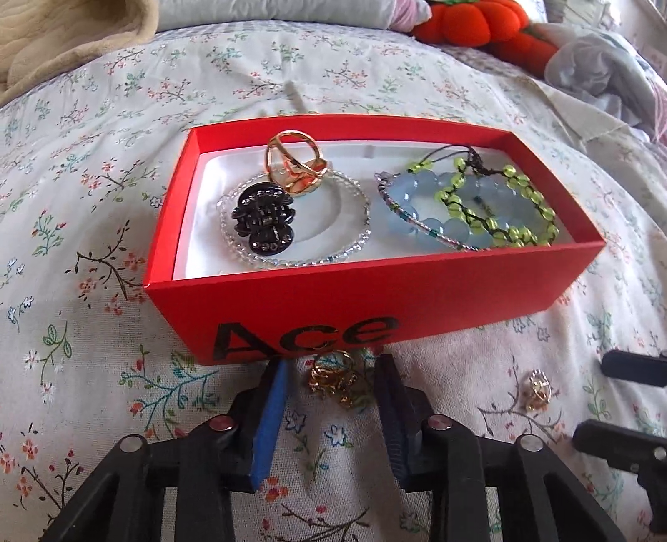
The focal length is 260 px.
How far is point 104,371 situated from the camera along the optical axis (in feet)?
0.33

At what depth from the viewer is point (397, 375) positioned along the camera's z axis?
10.0 centimetres

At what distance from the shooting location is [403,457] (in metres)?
0.07

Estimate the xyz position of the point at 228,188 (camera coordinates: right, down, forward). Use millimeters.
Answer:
(-46, -40, 123)

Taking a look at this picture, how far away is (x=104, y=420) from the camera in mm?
90

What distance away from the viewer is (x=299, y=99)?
0.839 feet

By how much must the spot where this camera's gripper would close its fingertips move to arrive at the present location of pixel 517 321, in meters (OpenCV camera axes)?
(0.096, -0.014, 0.008)

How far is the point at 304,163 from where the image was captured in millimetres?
128

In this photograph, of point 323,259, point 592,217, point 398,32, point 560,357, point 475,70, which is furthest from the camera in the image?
point 398,32

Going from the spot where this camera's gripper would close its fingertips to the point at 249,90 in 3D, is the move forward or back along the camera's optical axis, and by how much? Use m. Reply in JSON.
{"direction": "forward", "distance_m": 0.165}

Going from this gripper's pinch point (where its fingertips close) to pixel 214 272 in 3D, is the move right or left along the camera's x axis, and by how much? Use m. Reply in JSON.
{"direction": "left", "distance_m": 0.040}

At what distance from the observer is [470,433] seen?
6.8cm

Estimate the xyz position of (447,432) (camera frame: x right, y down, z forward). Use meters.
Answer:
(0.030, 0.040, 0.070)

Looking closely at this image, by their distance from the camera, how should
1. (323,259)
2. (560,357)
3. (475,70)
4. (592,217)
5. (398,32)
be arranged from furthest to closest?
(398,32), (475,70), (592,217), (560,357), (323,259)

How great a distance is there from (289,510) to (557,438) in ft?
0.40

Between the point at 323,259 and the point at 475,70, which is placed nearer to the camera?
the point at 323,259

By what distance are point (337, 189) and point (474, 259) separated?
0.07 meters

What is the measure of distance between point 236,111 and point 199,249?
198 mm

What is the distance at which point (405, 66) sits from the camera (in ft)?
1.12

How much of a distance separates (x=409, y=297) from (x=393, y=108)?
0.794 ft

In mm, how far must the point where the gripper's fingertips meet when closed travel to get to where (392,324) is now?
36

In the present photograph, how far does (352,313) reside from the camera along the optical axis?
96 mm

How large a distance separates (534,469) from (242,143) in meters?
0.16

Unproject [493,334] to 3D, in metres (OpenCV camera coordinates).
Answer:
(0.077, 0.026, 0.132)

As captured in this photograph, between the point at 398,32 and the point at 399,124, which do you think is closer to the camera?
the point at 399,124

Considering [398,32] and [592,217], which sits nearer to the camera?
[592,217]
